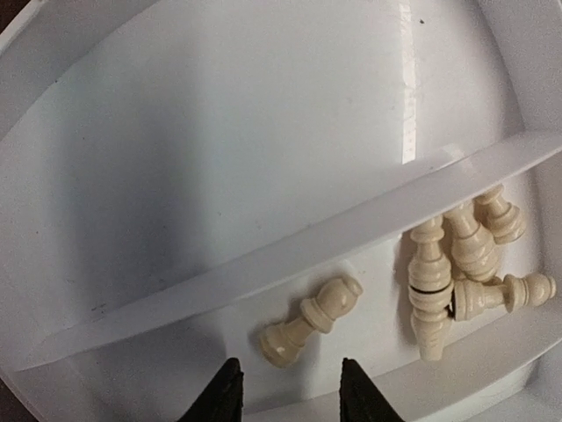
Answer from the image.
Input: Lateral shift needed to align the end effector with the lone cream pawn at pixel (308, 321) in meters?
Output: From here, 0.006 meters to the right.
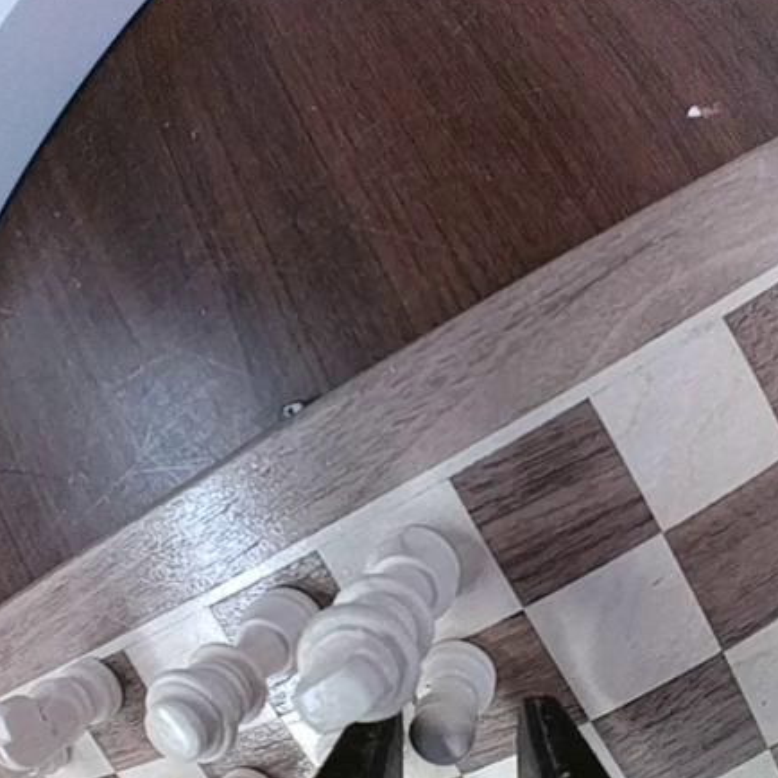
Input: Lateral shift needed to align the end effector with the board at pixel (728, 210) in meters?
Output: From here, 0.053 meters to the right.
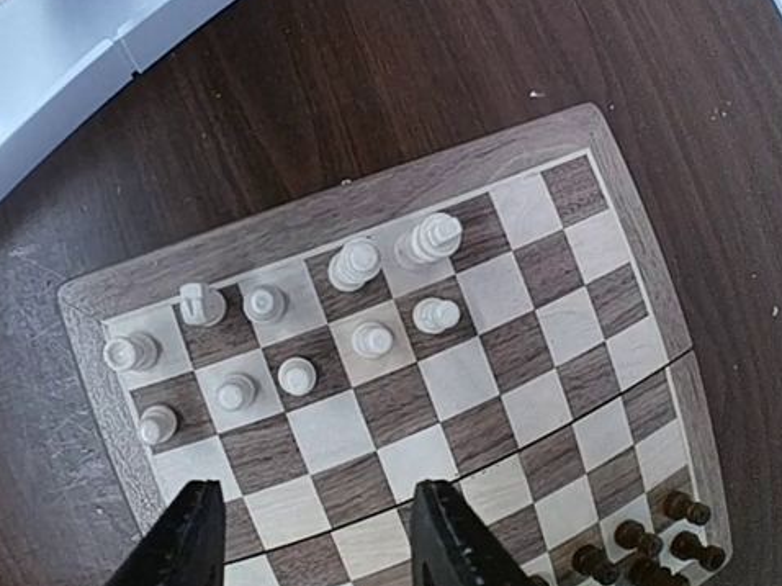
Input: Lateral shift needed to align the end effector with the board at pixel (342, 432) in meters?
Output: From here, 0.012 meters to the right.
